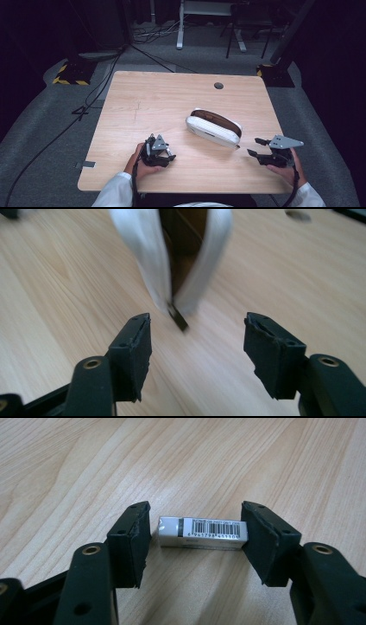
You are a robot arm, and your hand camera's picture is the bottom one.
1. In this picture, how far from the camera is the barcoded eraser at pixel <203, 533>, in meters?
0.086 m.
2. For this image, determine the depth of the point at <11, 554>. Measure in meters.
0.101 m.
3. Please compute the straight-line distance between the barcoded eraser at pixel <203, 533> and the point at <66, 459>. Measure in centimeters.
11.6 cm.
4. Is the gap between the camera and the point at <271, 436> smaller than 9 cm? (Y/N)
N.
